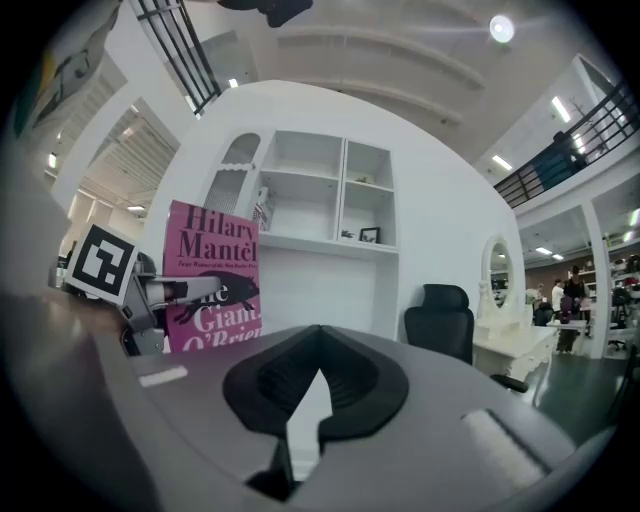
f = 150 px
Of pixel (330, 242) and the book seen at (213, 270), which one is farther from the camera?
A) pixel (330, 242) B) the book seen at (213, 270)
A
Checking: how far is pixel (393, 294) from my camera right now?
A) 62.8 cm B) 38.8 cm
A
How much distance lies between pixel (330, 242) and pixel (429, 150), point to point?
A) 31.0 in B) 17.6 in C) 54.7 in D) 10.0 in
C
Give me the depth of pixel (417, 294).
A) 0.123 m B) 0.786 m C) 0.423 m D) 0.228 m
B
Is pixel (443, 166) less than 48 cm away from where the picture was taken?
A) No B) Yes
A
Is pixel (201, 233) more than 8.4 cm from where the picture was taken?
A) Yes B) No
A
